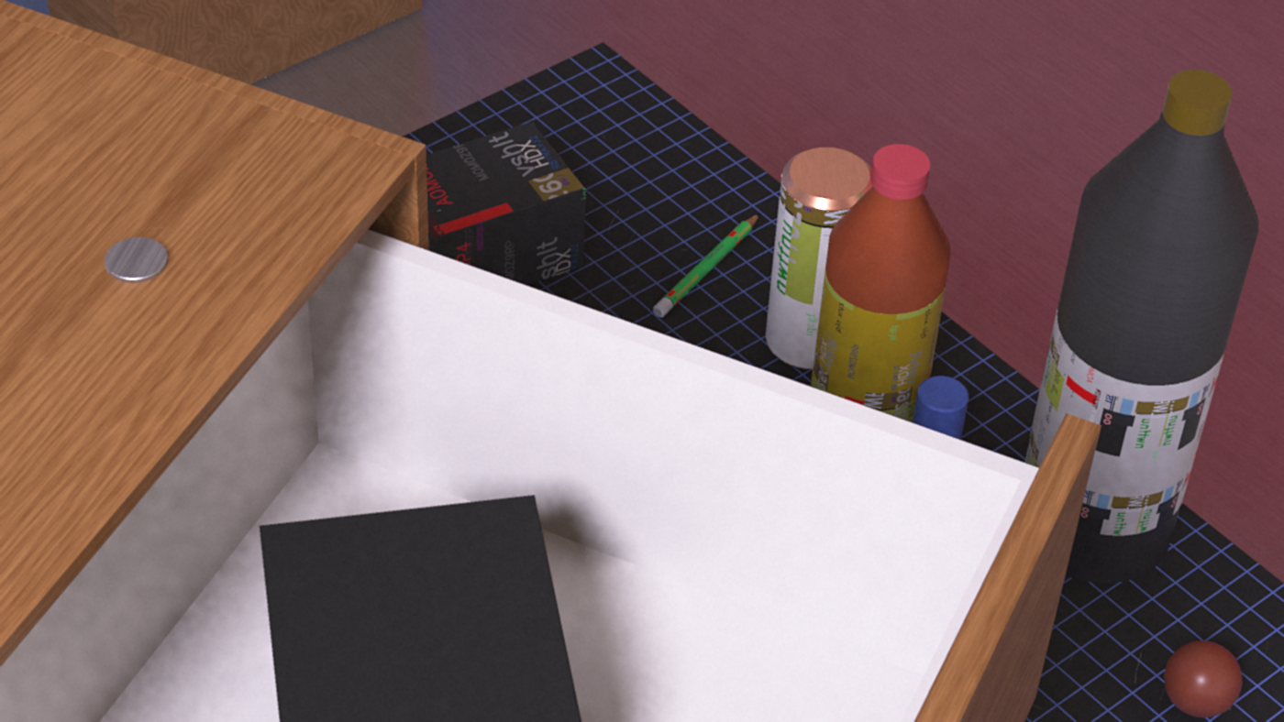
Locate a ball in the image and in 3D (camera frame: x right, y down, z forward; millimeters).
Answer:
(1202, 679), at (288, 164, 1292)

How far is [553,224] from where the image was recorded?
4.948 ft

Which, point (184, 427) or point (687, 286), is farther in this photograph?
point (687, 286)

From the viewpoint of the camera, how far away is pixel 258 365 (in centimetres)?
91.5

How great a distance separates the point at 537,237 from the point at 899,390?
0.249 metres

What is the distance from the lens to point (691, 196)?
1596 millimetres

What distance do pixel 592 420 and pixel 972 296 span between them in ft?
6.393

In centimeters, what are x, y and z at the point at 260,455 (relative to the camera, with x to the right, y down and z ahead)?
(-14.3, 3.6, 94.4)

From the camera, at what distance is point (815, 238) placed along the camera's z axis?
1.412 m

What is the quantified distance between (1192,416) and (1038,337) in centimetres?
148.0

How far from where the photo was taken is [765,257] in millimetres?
1559

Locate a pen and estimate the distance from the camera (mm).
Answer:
[704,267], 1539 mm

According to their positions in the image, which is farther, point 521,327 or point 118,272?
point 521,327

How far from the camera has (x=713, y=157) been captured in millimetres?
1624

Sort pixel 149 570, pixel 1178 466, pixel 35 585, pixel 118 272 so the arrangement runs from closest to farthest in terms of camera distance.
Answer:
pixel 35 585, pixel 118 272, pixel 149 570, pixel 1178 466

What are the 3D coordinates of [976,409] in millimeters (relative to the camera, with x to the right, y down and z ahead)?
(196, 28, 1472)

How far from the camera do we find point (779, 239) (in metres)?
1.437

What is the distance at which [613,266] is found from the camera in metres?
1.548

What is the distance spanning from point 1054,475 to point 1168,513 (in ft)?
1.916
